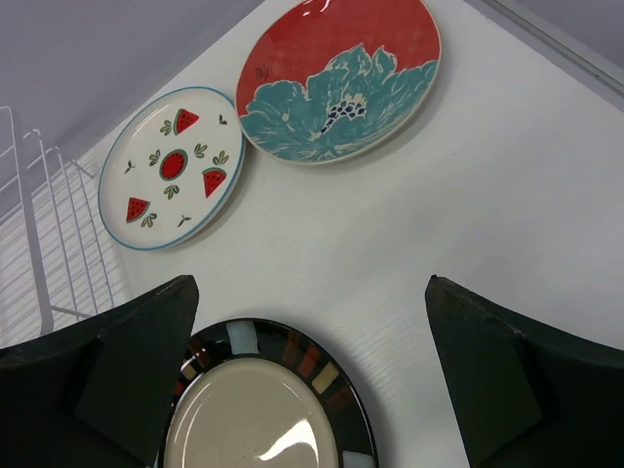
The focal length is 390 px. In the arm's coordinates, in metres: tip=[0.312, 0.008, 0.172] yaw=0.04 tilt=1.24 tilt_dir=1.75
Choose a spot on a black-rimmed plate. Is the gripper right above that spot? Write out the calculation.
Black-rimmed plate: at (265, 400)
Spot straight below the gripper: (395, 330)
Gap right in the picture ≈ -0.112 m
Gap up in the picture ≈ -0.053 m
Picture right, in the arm's axes = (cos(yaw), sin(yaw)) = (cos(0.04), sin(0.04)) = (0.999, 0.040)
Picture up, in the arm's axes = (-sin(yaw), cos(yaw)) = (-0.040, 0.999)
Move = gap right * picture right + gap up * picture up = -0.112 * (0.999, 0.040) + (-0.053) * (-0.040, 0.999) = (-0.110, -0.057) m
New position = tip + move = (0.312, 0.008) + (-0.110, -0.057) = (0.202, -0.049) m
Distance to move = sqrt((-0.110)^2 + (-0.057)^2) = 0.124 m
Lined up (within 0.02 m)? 0.124 >= 0.02, so no
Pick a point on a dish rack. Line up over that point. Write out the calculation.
Dish rack: at (61, 272)
Spot straight below the gripper: (395, 330)
Gap right in the picture ≈ -0.404 m
Gap up in the picture ≈ 0.086 m
Picture right, in the arm's axes = (cos(yaw), sin(yaw)) = (cos(0.04), sin(0.04)) = (0.999, 0.040)
Picture up, in the arm's axes = (-sin(yaw), cos(yaw)) = (-0.040, 0.999)
Move = gap right * picture right + gap up * picture up = -0.404 * (0.999, 0.040) + 0.086 * (-0.040, 0.999) = (-0.407, 0.070) m
New position = tip + move = (0.312, 0.008) + (-0.407, 0.070) = (-0.095, 0.078) m
Distance to move = sqrt((-0.407)^2 + 0.070^2) = 0.413 m
Already lined up (within 0.02 m)? 0.413 >= 0.02, so no
